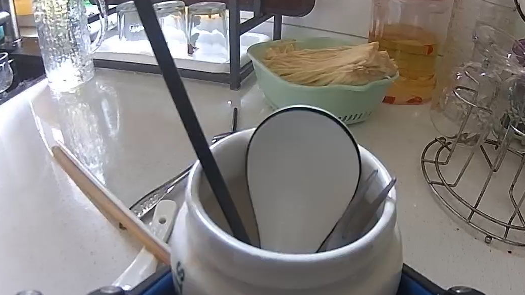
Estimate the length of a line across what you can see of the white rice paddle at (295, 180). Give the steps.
Actual size ≈ 3.7 cm
Edge pixels: (247, 180), (359, 180)
Size in pixels = 359 - 247 = 112 px
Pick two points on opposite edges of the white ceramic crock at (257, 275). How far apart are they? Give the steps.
Actual size ≈ 6.6 cm
Edge pixels: (171, 264), (395, 293)
Size in pixels = √((395 - 171)² + (293 - 264)²) = 226 px
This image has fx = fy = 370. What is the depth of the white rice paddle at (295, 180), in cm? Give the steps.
Distance = focal length × actual size / size in pixels = 370 × 3.7 / 112 = 12.2 cm
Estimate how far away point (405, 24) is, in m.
0.40
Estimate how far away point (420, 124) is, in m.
0.41
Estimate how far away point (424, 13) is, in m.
0.39
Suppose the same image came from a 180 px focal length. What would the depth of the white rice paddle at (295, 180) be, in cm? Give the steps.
Distance = focal length × actual size / size in pixels = 180 × 3.7 / 112 = 5.9 cm
